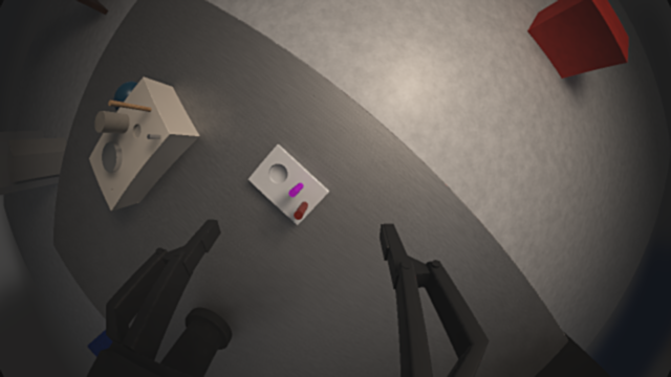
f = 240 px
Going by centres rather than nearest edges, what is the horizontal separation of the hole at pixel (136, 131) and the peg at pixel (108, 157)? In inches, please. 2.4
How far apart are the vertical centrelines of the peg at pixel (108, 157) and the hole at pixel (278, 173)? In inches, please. 9.3
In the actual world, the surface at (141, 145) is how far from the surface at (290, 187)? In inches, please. 8.1
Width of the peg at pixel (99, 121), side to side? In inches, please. 1.0
